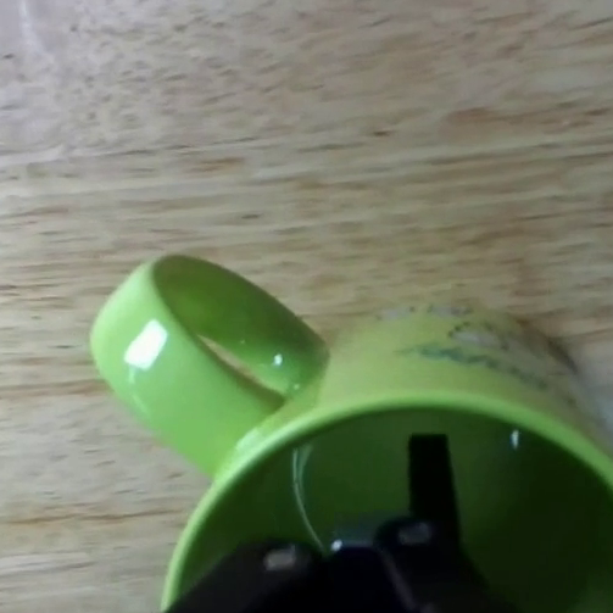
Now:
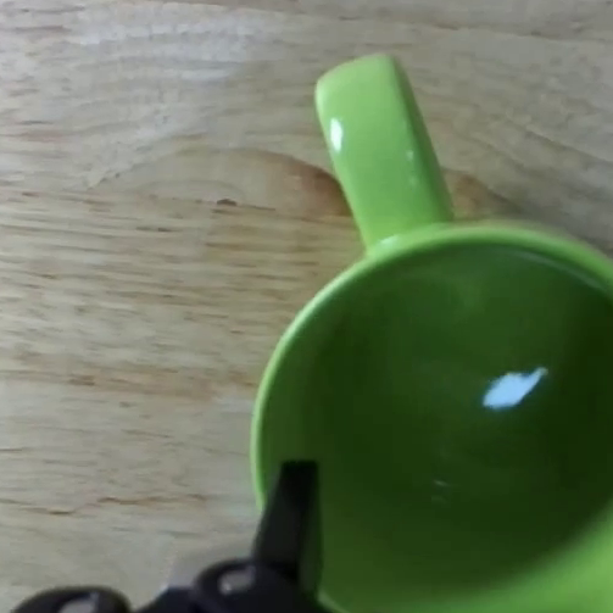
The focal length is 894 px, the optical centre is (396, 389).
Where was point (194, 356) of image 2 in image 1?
out of view
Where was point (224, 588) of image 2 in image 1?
on the gripper
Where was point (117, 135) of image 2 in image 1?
out of view
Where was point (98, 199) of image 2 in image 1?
out of view
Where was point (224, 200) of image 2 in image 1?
out of view
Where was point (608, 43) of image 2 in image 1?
out of view
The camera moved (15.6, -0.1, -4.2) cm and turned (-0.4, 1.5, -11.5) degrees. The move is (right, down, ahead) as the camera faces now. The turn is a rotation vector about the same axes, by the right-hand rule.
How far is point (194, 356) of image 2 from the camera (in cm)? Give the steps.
In image 1: out of view, so can't triangulate
Estimated depth ≈ 26.0 cm
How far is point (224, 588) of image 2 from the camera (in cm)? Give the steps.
In image 1: it moves with the camera, so can't triangulate
Estimated depth ≈ 11.4 cm
